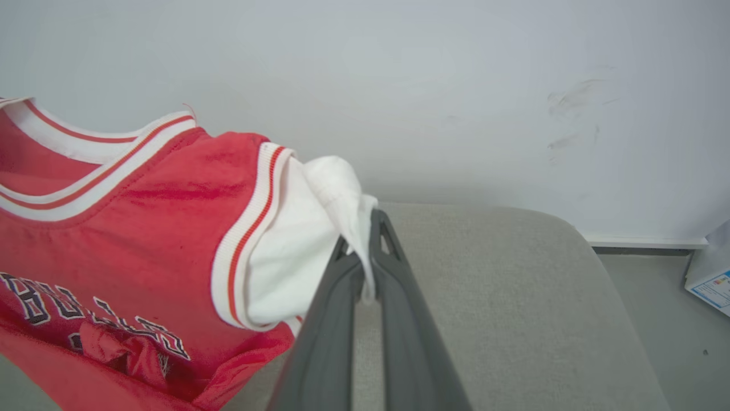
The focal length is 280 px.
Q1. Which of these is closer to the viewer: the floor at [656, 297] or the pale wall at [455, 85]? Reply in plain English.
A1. It's the pale wall.

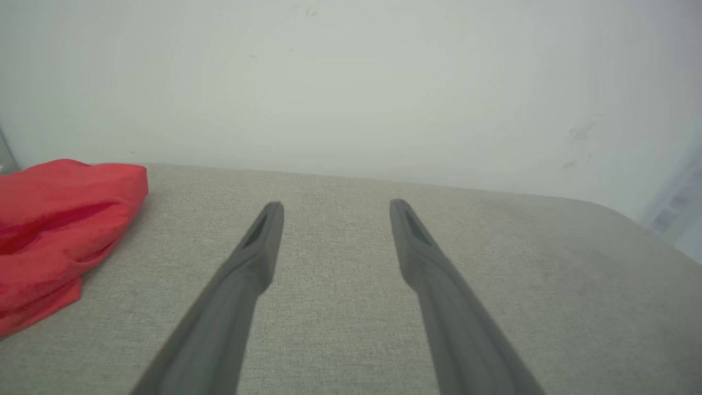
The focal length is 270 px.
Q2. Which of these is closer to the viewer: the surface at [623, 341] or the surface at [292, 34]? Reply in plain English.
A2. It's the surface at [623, 341].

